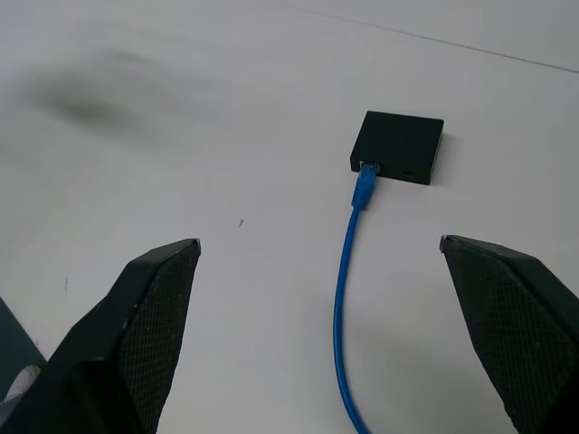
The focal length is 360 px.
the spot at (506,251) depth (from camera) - 3.2 in.
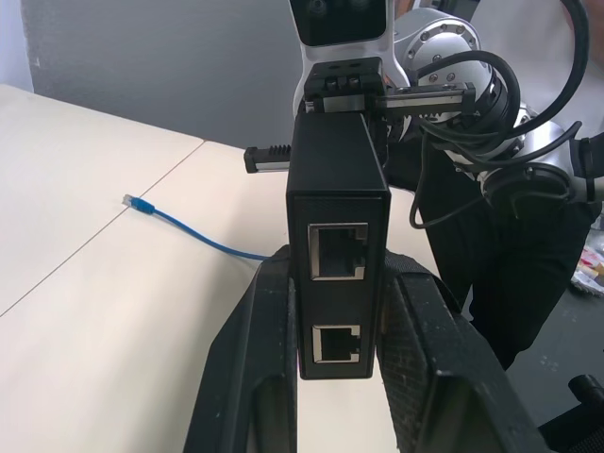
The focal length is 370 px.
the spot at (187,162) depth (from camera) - 24.9 in.
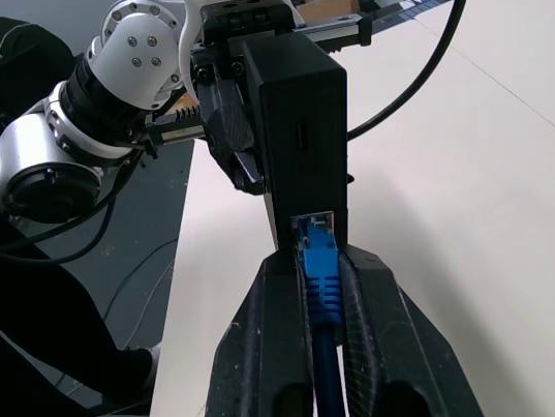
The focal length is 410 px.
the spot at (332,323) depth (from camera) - 3.1 in.
